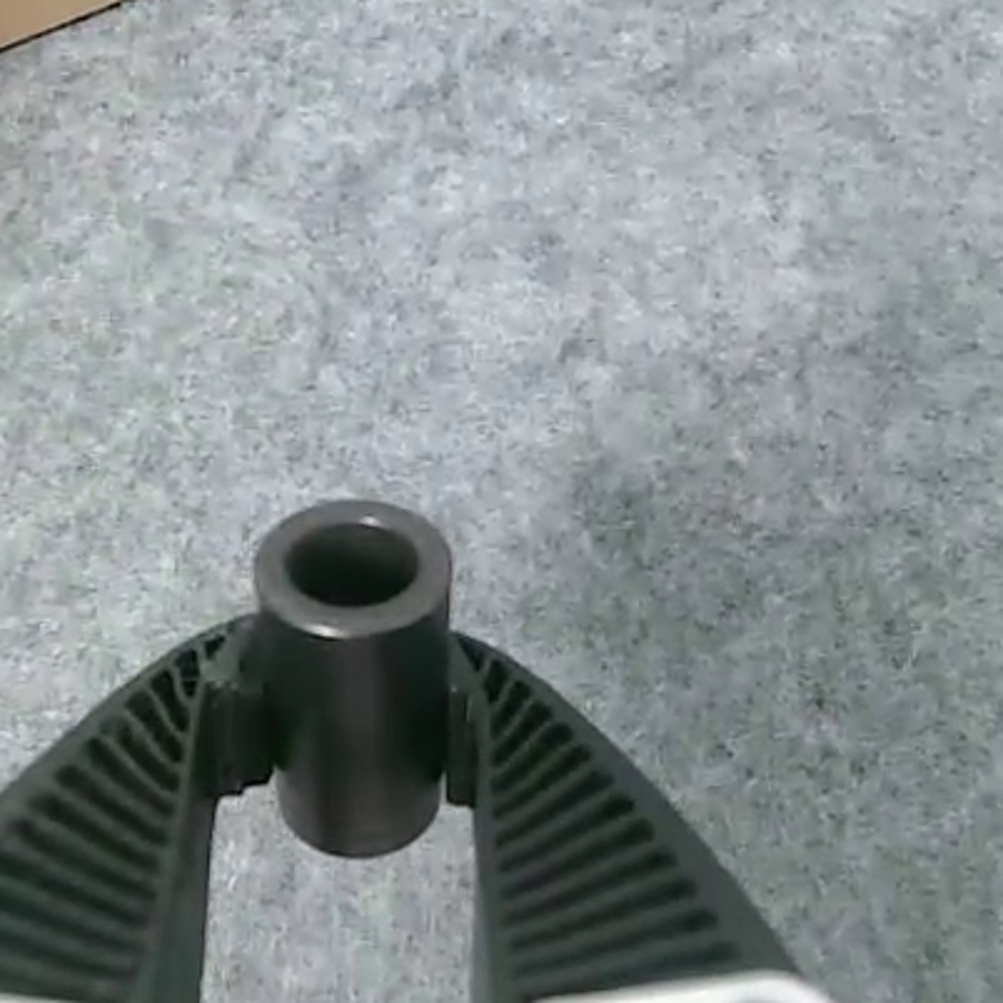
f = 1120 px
the black sleeve end-to-end length ... 1.6 inches
the black sleeve breadth ... 1.0 inches
